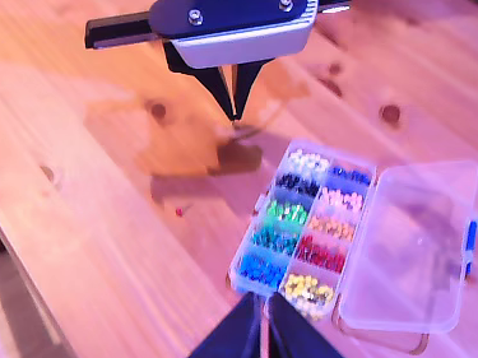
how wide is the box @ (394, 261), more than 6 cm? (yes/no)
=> Yes
